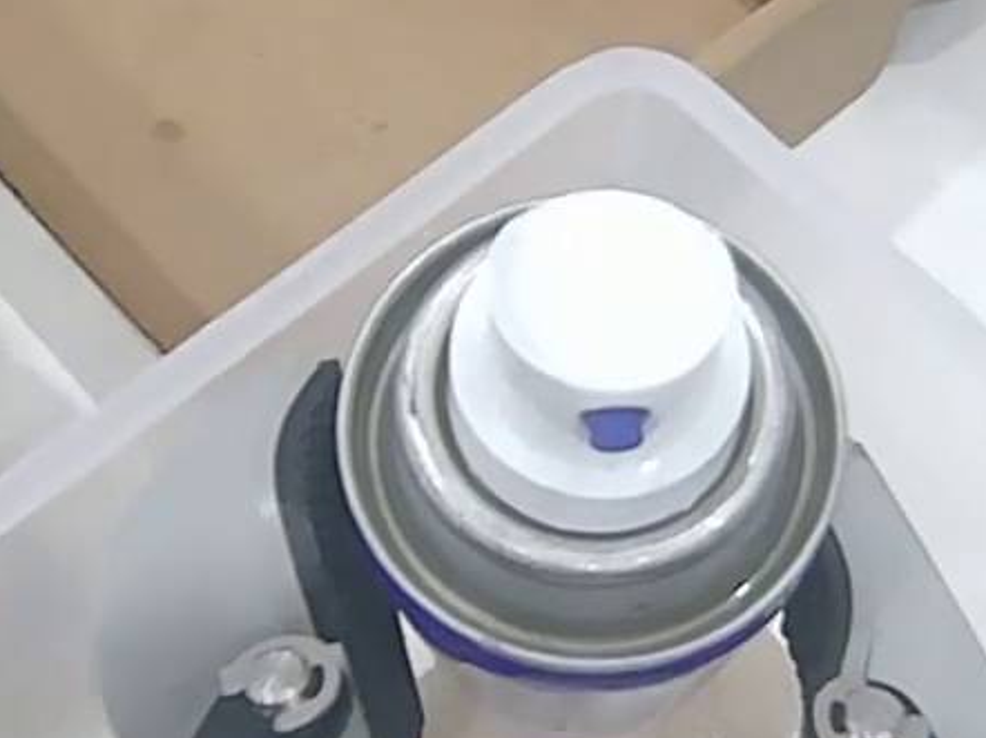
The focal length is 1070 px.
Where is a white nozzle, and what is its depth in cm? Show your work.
Position in the image: (596, 364)
Edges: (598, 190), (598, 531)
Span in pixels = 531 - 190 = 341 px
True span ~ 2.9 cm
Depth = focal length * true span / span in pixels = 1070 * 2.9 / 341 = 9.1 cm
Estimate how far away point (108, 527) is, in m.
0.170
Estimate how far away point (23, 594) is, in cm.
16.6
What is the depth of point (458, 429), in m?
0.095
